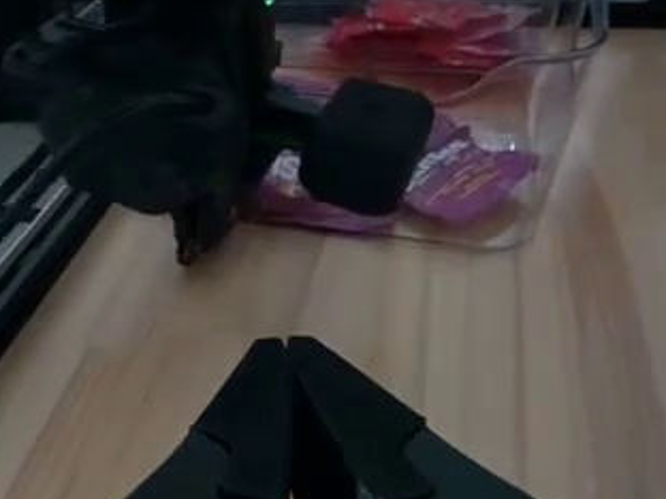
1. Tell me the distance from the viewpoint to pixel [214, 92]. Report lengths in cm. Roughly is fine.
Approximately 23 cm.
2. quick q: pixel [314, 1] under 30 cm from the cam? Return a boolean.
False
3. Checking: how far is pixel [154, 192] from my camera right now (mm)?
Approximately 235 mm.
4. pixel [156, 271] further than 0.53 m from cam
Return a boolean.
False
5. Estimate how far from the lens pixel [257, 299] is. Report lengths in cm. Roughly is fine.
Approximately 33 cm.
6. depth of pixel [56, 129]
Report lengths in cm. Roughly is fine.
Approximately 22 cm.
